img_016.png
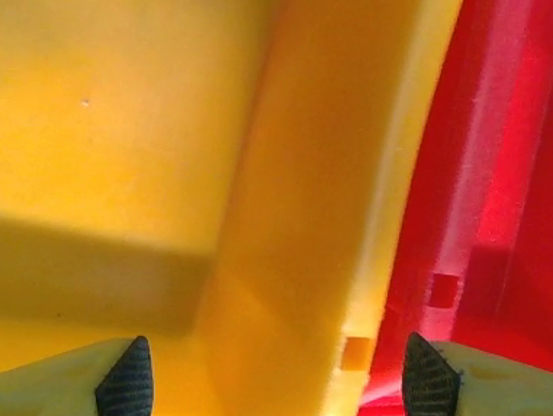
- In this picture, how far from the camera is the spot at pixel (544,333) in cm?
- 21.5 centimetres
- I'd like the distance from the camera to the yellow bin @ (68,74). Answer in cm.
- 15.2 centimetres
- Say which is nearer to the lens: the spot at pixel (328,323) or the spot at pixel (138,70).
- the spot at pixel (328,323)
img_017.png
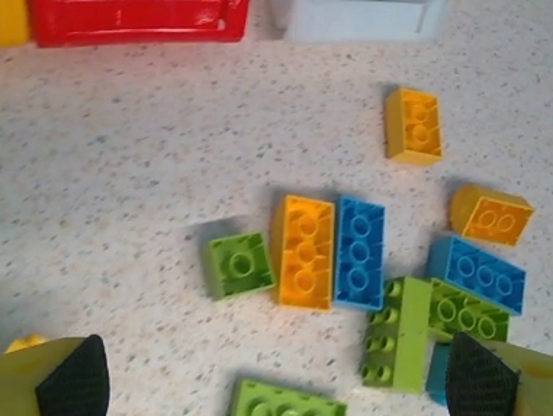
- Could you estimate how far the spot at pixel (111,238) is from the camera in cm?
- 30.6 centimetres
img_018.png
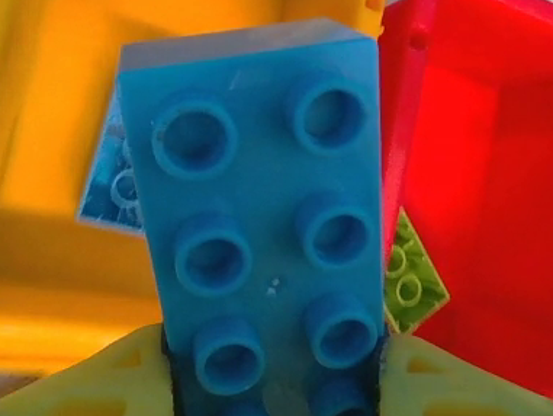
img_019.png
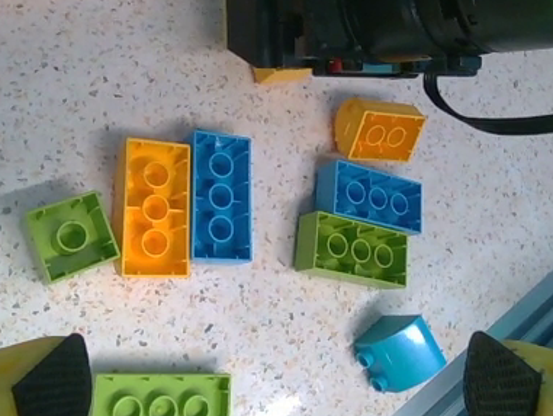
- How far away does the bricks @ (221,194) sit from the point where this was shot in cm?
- 28.4 centimetres
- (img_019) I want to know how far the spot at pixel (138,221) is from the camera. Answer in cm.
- 26.2 centimetres
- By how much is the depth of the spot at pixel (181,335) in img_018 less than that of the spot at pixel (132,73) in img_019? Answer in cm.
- 21.1 centimetres
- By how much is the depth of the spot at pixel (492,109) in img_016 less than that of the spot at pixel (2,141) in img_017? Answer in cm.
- 18.0 centimetres
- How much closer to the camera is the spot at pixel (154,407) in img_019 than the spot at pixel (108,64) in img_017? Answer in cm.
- 6.9 centimetres
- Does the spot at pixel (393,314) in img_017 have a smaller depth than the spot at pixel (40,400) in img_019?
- nope
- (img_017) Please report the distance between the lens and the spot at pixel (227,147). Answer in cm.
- 34.7 centimetres
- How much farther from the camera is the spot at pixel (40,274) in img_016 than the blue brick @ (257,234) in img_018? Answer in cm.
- 8.4 centimetres
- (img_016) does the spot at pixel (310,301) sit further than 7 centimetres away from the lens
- yep
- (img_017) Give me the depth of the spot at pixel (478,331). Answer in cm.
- 36.2 centimetres
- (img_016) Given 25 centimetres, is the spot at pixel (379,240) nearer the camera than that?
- yep
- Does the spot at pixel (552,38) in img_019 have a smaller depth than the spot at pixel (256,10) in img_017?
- yep
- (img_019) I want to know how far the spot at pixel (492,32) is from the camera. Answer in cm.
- 19.2 centimetres
